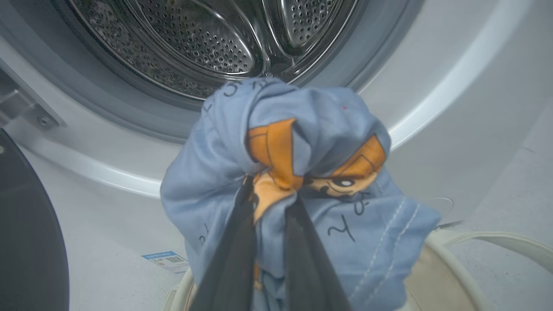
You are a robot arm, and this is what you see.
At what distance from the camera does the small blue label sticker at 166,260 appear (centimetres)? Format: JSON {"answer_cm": 37.1}
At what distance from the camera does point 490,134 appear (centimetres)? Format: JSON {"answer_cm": 20.3}
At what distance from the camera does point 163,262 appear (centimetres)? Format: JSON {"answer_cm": 37.9}
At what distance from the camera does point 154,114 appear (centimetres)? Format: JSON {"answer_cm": 22.8}
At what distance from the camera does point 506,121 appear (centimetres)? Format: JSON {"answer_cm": 19.3}
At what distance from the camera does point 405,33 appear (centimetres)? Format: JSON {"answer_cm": 16.2}
